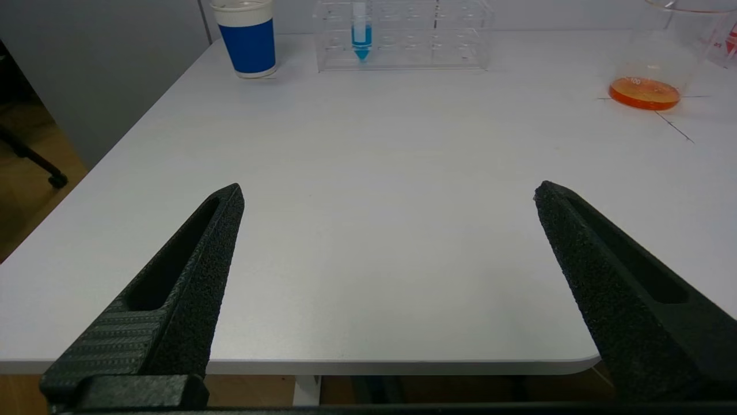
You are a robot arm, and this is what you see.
Input: Give the depth of the blue-pigment tube at (361, 36) relative to the camera. (in mm) Format: JSON
Output: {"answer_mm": 513}
Input: Which one is farther, camera-wise: pixel (301, 69) or pixel (334, 246)? Format: JSON
Output: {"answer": "pixel (301, 69)"}
Input: For pixel (339, 53) and pixel (20, 364), whose distance to the camera is larger? Format: JSON
Output: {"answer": "pixel (339, 53)"}
Input: Please determine how far apart pixel (325, 318) and the blue-pigment tube at (361, 36) are. (in mm) Format: JSON
Output: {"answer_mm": 415}
Input: In three-dimensional space, how far apart are pixel (301, 69) and pixel (334, 246) in mm? Format: JSON
Output: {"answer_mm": 345}
Input: In three-dimensional space, how far apart are pixel (494, 336) and pixel (339, 53) in mm? Format: JSON
Output: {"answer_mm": 453}
Input: Which lies at a shorter distance from the camera: pixel (325, 318) or pixel (444, 41)? Format: JSON
Output: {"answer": "pixel (325, 318)"}
